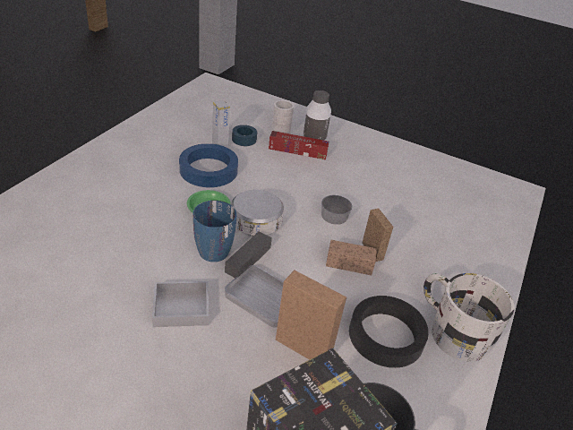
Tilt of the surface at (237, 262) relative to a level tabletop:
1°
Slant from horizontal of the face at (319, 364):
0°
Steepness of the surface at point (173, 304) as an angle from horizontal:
0°
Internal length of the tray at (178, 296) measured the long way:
0.07 m
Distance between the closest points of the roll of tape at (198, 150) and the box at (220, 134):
0.02 m
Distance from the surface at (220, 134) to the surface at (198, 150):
0.06 m
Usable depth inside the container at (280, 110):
0.06 m
